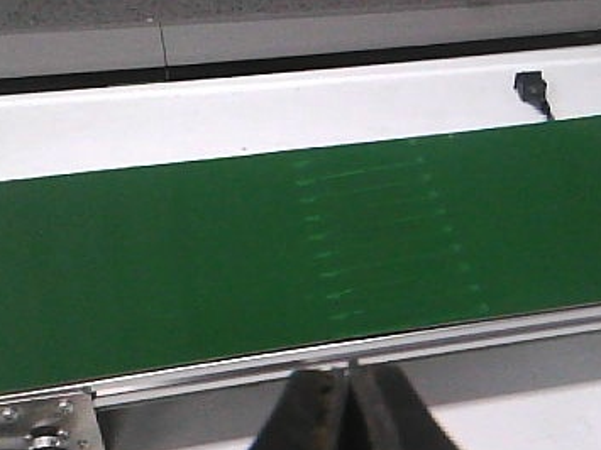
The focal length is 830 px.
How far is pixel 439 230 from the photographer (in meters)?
0.455

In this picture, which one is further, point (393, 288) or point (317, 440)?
point (393, 288)

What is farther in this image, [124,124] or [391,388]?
[124,124]

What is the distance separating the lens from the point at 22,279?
1.422 feet

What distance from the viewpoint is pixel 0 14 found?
23.98 inches

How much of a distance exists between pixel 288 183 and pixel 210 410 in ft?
0.444

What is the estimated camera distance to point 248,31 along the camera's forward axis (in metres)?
0.654

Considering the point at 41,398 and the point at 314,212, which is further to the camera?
the point at 314,212

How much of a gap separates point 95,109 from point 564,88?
373 mm

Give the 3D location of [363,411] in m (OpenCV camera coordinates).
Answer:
(0.008, 0.023, 0.103)

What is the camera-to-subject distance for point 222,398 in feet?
1.519

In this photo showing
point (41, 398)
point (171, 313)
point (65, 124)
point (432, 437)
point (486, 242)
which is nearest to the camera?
point (432, 437)

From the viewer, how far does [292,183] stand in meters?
0.485

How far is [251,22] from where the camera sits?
649 millimetres

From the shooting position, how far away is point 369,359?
1.354ft

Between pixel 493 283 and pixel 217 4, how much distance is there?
0.322 m

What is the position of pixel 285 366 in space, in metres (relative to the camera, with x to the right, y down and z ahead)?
(-0.007, 0.069, 0.403)

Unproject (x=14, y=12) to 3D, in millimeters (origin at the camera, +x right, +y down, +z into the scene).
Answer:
(-204, -152, 609)

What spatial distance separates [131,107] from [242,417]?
0.957 feet

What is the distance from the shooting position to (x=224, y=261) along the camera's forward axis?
0.442m

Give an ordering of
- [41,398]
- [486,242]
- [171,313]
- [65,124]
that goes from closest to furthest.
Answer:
[41,398], [171,313], [486,242], [65,124]

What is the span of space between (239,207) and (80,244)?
0.088 metres

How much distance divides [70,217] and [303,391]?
37.9 centimetres
